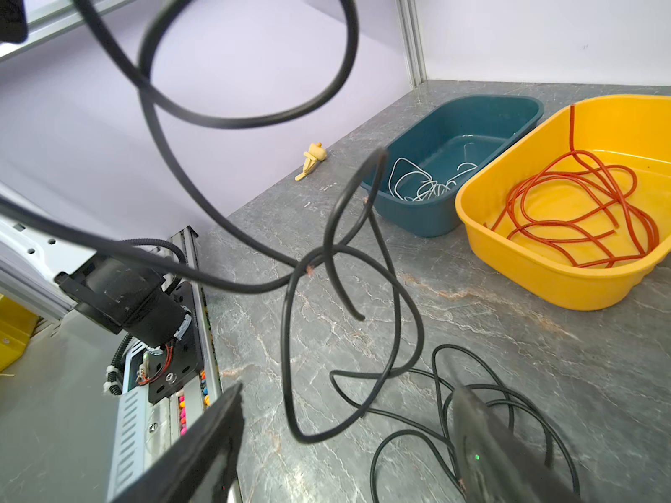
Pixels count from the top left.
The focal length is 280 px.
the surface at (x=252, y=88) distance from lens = 62.0 centimetres.
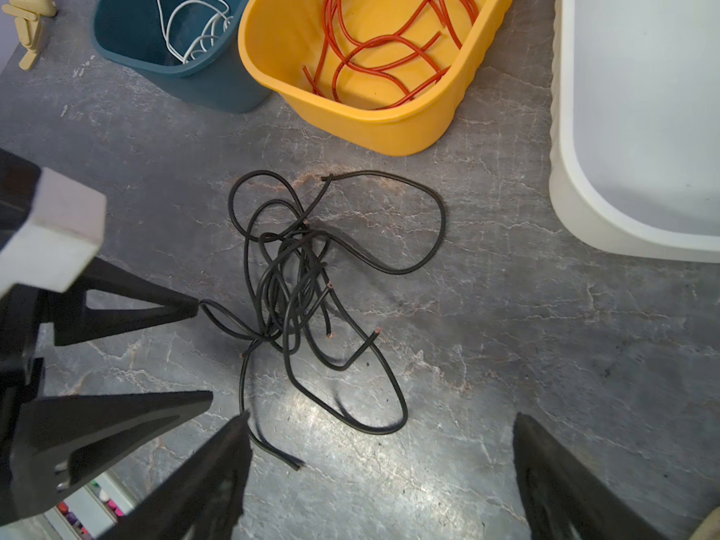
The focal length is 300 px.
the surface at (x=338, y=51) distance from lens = 24.5 centimetres.
